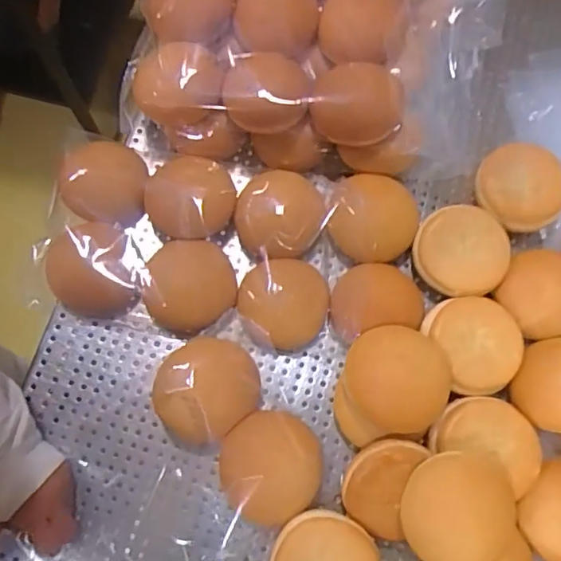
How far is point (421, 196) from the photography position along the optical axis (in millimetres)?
641

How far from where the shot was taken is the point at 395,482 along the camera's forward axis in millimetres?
496

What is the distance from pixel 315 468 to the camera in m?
0.533

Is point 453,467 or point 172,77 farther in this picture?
point 172,77

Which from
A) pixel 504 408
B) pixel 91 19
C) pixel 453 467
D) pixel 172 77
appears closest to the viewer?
pixel 453 467

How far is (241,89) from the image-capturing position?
1.927 ft

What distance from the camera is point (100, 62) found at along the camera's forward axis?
168.1 cm

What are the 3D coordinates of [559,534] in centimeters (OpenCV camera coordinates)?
(25.9, 23.6, 50.5)

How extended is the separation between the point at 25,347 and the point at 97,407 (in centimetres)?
15.4

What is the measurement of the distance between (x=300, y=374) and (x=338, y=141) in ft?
0.844

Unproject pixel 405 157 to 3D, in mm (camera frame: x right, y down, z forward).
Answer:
(137, -135, 594)

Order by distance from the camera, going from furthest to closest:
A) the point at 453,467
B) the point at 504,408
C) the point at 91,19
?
the point at 91,19
the point at 504,408
the point at 453,467

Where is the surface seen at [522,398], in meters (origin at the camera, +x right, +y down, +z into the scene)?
(0.245, 0.119, 0.549)

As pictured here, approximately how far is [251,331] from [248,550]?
0.215 metres

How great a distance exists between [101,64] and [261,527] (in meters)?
1.565

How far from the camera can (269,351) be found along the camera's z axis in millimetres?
589

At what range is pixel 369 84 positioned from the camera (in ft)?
1.879

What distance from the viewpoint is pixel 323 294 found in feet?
1.941

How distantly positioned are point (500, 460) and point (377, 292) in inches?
8.10

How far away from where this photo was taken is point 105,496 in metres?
0.545

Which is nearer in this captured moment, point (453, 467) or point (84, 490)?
point (453, 467)

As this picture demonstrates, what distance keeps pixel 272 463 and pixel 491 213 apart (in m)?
0.359

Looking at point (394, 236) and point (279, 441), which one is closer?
point (279, 441)
